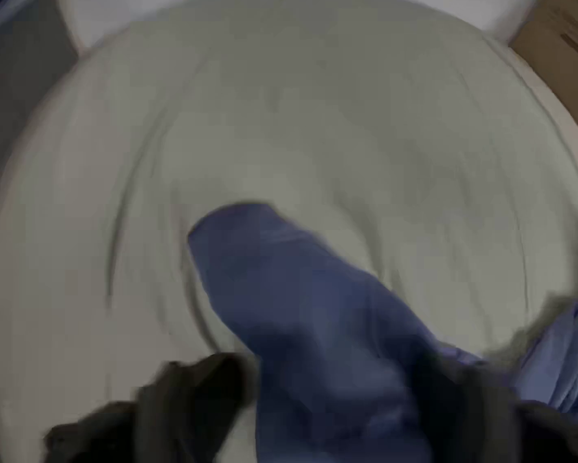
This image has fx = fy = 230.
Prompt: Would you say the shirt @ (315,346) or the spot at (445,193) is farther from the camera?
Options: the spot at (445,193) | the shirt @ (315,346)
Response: the spot at (445,193)

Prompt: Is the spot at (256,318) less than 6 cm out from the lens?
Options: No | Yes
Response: No

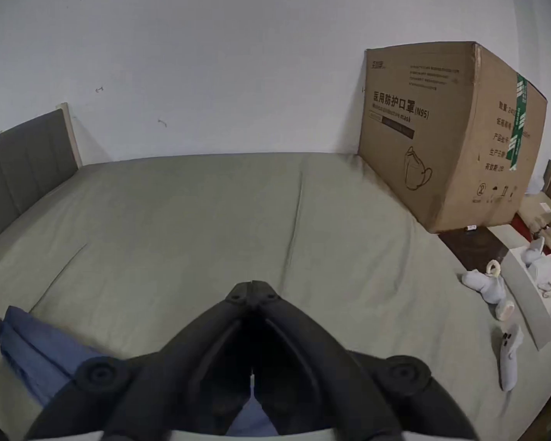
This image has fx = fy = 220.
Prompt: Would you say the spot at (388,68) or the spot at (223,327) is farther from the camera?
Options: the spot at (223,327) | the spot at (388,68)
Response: the spot at (388,68)

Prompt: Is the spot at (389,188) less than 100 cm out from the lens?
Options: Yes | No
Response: Yes

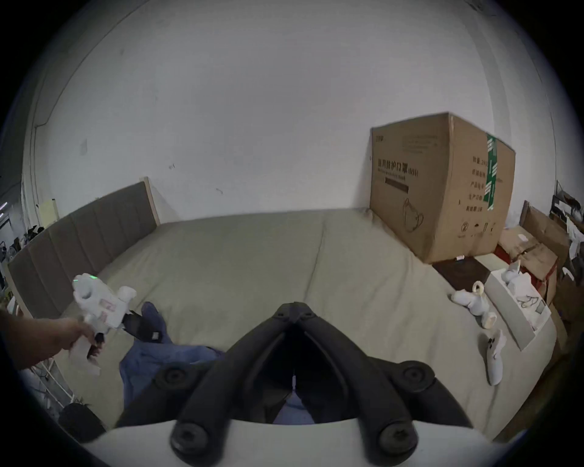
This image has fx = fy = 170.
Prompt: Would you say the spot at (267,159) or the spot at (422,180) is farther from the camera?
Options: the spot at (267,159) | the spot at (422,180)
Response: the spot at (267,159)

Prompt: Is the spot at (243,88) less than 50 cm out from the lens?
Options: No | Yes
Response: No

